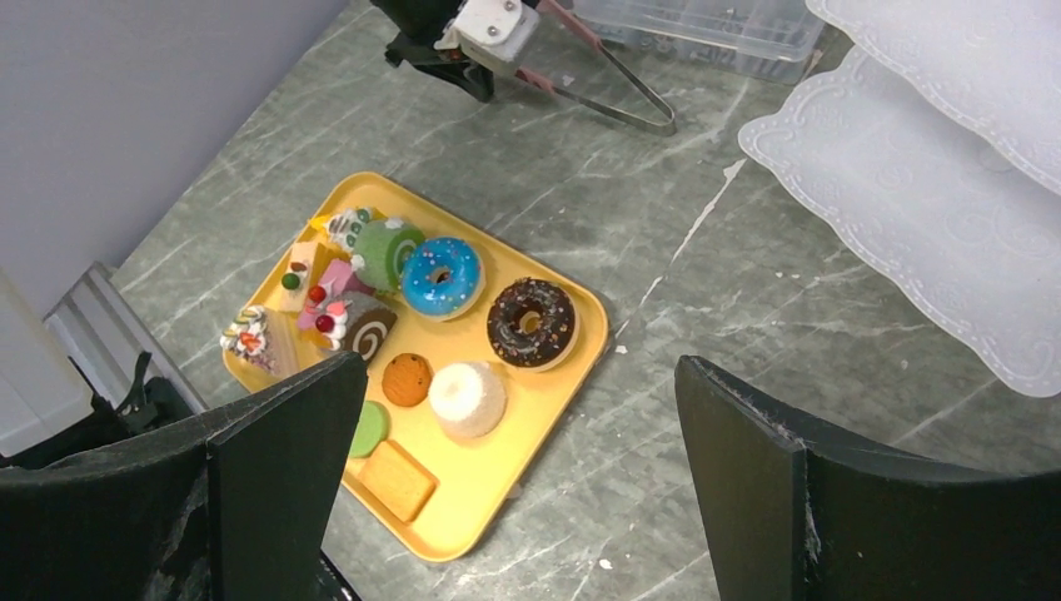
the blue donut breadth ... 65 mm
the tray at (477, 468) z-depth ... 391 mm
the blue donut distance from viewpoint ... 433 mm
